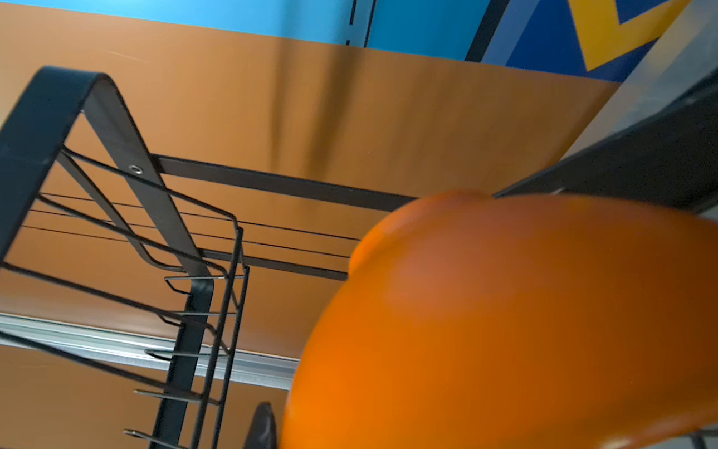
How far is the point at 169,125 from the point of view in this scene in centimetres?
28.8

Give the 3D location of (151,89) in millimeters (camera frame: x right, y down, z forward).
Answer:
(-160, -97, 262)

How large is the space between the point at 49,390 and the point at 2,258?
779mm

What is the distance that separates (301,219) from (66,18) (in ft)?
0.818

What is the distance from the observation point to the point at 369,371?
0.205 ft

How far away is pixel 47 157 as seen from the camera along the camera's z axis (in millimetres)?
81

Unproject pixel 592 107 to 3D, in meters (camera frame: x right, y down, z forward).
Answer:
(0.153, -0.075, 0.284)

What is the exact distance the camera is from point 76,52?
0.773 ft

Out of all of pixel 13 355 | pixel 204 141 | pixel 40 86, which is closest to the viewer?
pixel 40 86

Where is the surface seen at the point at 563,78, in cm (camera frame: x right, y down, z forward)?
(12.7, -8.8, 26.5)

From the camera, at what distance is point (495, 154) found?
316 mm

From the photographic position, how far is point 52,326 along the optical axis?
0.641 meters

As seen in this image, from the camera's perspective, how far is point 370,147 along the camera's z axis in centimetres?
30.9

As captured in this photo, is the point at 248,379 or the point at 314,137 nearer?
the point at 314,137

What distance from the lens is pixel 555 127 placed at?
0.972 feet

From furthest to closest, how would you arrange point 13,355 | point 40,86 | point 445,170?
1. point 13,355
2. point 445,170
3. point 40,86

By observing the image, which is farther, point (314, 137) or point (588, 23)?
point (314, 137)

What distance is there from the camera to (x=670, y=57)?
227 millimetres

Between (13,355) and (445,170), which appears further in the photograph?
(13,355)

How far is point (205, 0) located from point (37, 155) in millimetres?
180

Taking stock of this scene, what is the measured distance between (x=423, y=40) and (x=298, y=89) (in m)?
0.089

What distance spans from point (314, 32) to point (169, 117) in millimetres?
140

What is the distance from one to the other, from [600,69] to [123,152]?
277 mm
